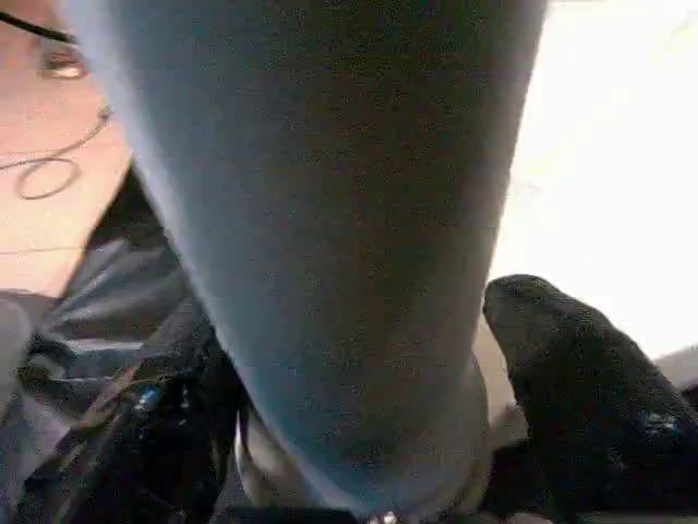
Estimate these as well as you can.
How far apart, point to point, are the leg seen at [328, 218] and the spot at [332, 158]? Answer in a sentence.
The direct distance between the leg seen at [328, 218] and the spot at [332, 158] works out to 0.3 inches.
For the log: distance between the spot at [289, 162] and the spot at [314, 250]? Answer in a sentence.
The distance separating the spot at [289, 162] and the spot at [314, 250] is roughly 0.4 inches.
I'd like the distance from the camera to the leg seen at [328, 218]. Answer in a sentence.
The distance between the lens and the leg seen at [328, 218] is 1.8 inches.
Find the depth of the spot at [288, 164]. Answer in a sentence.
The camera sees the spot at [288, 164] at a depth of 1.6 inches.
